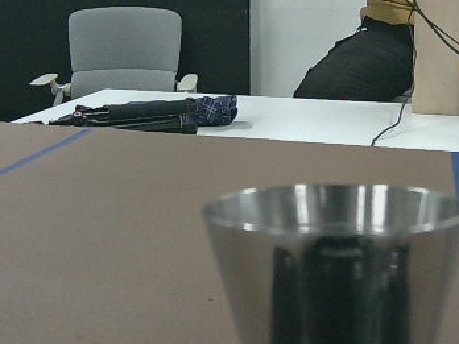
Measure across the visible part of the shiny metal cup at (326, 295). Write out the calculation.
Actual size: about 7.9 cm
Edge pixels: (227, 295), (446, 295)
Size in pixels = 446 - 227 = 219 px
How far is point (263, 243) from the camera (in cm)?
19.9
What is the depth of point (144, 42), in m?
2.404
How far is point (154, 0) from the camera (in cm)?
246.6
